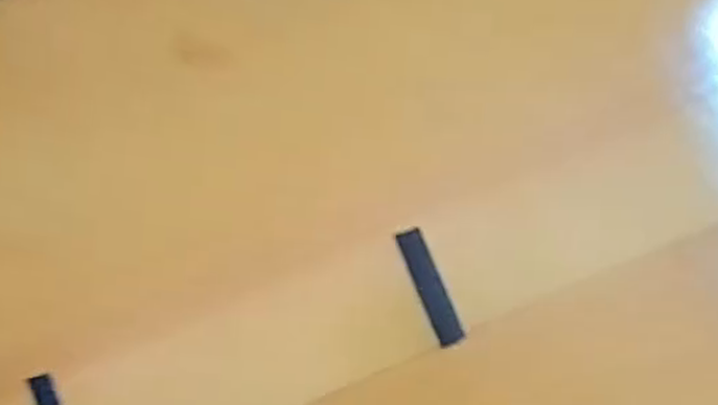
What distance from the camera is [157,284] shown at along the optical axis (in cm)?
36.0

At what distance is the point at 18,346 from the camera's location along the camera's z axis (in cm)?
31.9

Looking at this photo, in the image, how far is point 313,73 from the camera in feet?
1.21

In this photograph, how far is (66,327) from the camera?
0.33m

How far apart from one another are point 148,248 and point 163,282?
0.053ft

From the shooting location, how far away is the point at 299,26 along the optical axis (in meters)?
0.36

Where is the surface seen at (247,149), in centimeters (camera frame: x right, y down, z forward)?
(-5.1, -2.3, 37.5)

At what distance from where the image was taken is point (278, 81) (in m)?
0.37

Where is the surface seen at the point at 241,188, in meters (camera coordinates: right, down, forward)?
(-0.053, -0.005, 0.372)

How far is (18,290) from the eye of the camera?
0.33m

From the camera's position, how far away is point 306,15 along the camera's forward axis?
36.3 cm

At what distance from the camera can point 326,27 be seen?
0.36m

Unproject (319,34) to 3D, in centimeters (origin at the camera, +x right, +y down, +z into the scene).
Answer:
(-1.7, -7.5, 36.5)
